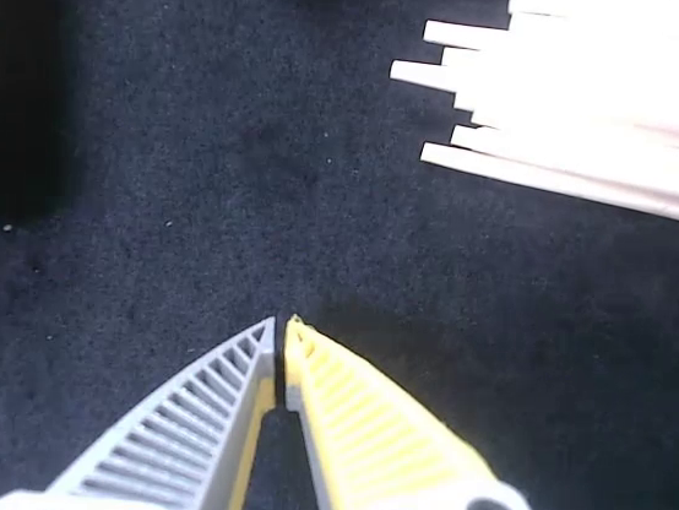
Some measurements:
Is pixel (218,102) out past 30 centimetres from the camera? Answer: No.
Distance of pixel (79,435) from the lens (cm)? Digits only. Answer: 13.6
From pixel (99,374), how far is pixel (466,177) (cm)? Digits only. Answer: 10.5
Compute the depth of pixel (99,374) in camera coordinates. (Unit: cm) Digits only. Answer: 13.8
